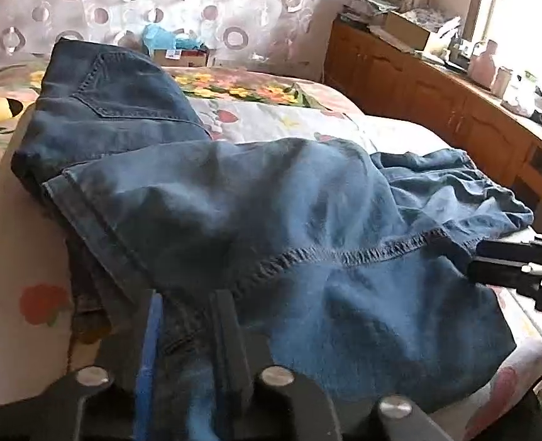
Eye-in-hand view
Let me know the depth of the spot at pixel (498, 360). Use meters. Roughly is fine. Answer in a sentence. Its depth is about 0.24 metres.
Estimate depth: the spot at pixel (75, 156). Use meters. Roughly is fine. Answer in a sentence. The depth is 0.26 metres.
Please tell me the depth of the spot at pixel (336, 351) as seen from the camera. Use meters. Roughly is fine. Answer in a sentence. It's 0.20 metres away.
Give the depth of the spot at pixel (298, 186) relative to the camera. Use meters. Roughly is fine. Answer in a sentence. It's roughly 0.26 metres from the lens.
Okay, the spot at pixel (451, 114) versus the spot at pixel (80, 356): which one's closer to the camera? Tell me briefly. The spot at pixel (80, 356), I think.
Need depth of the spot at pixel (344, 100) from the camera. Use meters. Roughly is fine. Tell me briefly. Approximately 1.61 metres.
